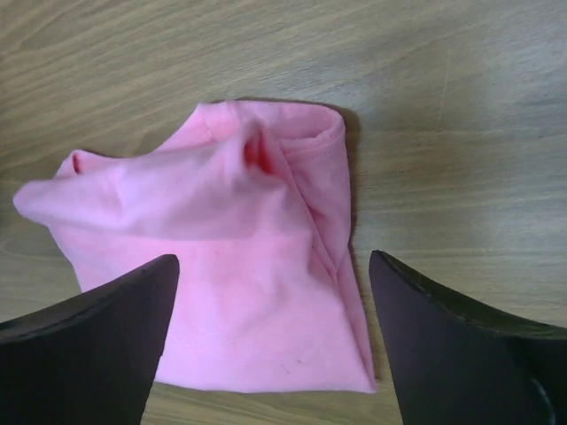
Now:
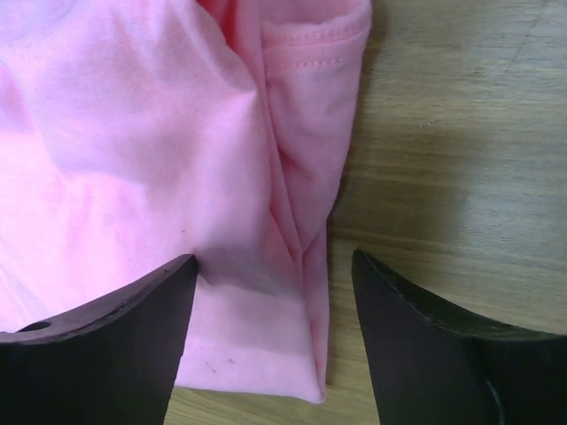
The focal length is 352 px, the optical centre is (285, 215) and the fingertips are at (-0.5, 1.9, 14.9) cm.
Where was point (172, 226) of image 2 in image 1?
[248, 268]
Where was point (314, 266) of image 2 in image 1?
[345, 279]
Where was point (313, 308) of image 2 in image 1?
[351, 313]
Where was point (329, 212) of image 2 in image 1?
[348, 240]
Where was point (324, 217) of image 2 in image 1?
[346, 243]
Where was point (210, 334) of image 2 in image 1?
[281, 342]
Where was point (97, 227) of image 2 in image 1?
[198, 273]
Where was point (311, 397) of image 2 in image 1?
[363, 383]
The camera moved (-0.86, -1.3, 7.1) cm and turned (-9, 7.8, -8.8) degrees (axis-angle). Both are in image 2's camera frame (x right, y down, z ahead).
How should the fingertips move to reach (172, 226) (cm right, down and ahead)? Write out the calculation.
In image 1: (248, 268)
Lens distortion: small
Corrected for the turn = (248, 268) rotated by (9, -7.8, 8.8) degrees = (196, 203)
Shift in x = 196 - 172 = 24 px
Pixels from centre = 196 - 285 = -89 px
Depth = (focal length * move right - pixels from centre * move ahead) / shift = (352 * (-0.86) - (-89) * 7.1) / 24 = (-302.72 - (-631.9)) / 24 = 329.18 / 24 = 13.7 cm
Right of the camera = (x - centre x) * depth / focal length = (172 - 285) * 13.7 / 352 = -4.4 cm
Down from the camera = (y - centre y) * depth / focal length = (226 - 215) * 13.7 / 352 = 0.4 cm
From the fingertips = (right, down, depth) - fingertips = (-4.4, 0.4, 13.7) - (-0.5, 1.9, 14.9) = (-3.9, -1.5, -1.2) cm
Is that point where the fingertips would close? no
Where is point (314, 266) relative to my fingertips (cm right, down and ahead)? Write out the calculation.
In image 1: (345, 279)
Lens distortion: small
Corrected for the turn = (345, 279) rotated by (9, -7.8, 8.8) degrees = (290, 227)
Shift in y = 227 - 266 = -39 px
Pixels from centre = 227 - 215 = 12 px
Depth = (focal length * move down - pixels from centre * move ahead) / shift = (352 * (-1.3) - 12 * 7.1) / (-39) = (-457.6 - 85.2) / (-39) = -542.8 / (-39) = 13.9 cm
Right of the camera = (x - centre x) * depth / focal length = (314 - 285) * 13.9 / 352 = 1.1 cm
Down from the camera = (y - centre y) * depth / focal length = (266 - 215) * 13.9 / 352 = 2.0 cm
From the fingertips = (right, down, depth) - fingertips = (1.1, 2.0, 13.9) - (-0.5, 1.9, 14.9) = (1.6, 0.1, -1.0) cm
Is that point where the fingertips would close? yes
